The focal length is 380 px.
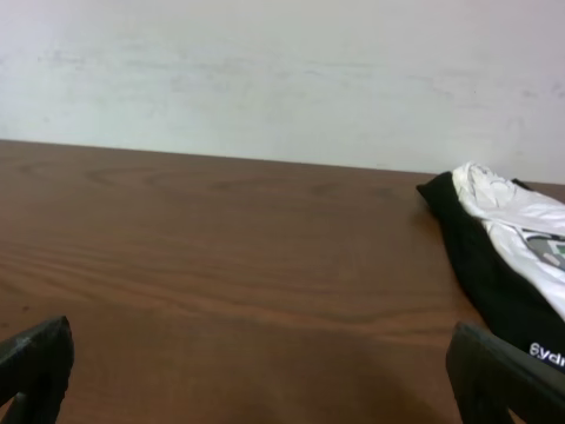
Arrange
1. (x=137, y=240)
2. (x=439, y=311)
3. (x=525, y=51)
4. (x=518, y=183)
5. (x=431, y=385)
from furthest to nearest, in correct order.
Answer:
1. (x=518, y=183)
2. (x=525, y=51)
3. (x=137, y=240)
4. (x=439, y=311)
5. (x=431, y=385)

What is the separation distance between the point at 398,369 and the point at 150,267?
24.5 centimetres

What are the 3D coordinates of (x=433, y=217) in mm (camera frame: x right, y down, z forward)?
(192, 7, 498)

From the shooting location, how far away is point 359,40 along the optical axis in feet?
1.736

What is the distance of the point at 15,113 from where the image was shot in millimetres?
630

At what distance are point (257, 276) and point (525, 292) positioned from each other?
0.790 feet

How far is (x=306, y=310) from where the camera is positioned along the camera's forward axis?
0.342 metres

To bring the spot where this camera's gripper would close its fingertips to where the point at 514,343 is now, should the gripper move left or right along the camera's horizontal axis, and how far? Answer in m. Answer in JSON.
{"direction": "right", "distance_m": 0.189}

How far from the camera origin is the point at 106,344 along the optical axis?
295 mm

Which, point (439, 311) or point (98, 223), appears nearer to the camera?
point (439, 311)

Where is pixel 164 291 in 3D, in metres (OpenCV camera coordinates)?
(-0.111, 0.074, 0.351)

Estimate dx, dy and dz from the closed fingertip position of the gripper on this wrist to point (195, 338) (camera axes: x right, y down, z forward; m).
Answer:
(-0.065, 0.069, 0.213)

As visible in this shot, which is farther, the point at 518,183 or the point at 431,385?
the point at 518,183

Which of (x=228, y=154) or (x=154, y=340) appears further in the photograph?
(x=228, y=154)

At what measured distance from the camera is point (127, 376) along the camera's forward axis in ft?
0.893

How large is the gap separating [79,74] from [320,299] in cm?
52.2

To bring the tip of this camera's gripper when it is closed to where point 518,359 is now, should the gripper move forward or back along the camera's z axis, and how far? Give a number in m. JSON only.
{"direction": "back", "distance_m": 0.019}

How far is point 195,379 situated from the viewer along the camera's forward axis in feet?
0.902

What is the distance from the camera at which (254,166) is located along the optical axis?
1.976 feet

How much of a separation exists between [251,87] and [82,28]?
268 mm

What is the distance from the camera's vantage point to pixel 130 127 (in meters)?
0.624

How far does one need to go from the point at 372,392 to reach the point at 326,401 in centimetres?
3.5

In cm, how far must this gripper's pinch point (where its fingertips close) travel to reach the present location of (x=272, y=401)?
19.6

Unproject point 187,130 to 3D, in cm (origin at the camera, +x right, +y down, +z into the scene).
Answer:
(-15.6, -13.4, 61.7)

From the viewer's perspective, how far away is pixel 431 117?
0.573m

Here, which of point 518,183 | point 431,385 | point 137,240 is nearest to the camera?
point 431,385

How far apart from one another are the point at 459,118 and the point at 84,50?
0.574 m
